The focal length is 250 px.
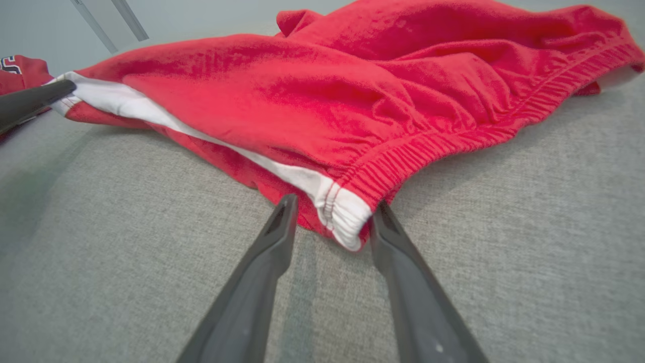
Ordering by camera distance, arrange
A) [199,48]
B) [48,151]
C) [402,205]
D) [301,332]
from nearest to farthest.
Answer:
[301,332], [402,205], [199,48], [48,151]

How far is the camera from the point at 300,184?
11.8 centimetres

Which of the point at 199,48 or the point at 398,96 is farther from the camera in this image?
the point at 199,48

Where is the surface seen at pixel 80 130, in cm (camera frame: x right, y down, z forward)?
(-24.3, -5.1, 24.2)

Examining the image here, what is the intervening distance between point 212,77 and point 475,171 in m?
0.17

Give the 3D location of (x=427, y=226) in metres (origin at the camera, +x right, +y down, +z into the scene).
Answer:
(0.048, 0.021, 0.113)

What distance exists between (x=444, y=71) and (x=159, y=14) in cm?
105.0

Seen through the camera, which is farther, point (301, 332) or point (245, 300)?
point (301, 332)

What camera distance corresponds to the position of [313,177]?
11.2 centimetres

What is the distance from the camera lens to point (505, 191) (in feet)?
0.38

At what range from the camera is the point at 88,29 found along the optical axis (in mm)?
768

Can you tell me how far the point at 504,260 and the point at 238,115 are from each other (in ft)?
0.49

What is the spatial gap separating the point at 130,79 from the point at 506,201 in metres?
0.26

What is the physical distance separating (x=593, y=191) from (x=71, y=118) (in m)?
0.36

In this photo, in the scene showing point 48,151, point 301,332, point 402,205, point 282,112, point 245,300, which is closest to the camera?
point 245,300

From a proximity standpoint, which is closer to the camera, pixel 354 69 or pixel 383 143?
pixel 383 143

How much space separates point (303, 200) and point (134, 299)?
101 mm

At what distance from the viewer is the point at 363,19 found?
0.15 meters

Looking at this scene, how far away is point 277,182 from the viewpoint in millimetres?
137

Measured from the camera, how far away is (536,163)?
12.1 cm

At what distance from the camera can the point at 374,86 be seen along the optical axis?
126 mm

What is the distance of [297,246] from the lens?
0.12 meters

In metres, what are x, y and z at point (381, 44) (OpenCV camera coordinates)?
(0.037, -0.086, 0.156)
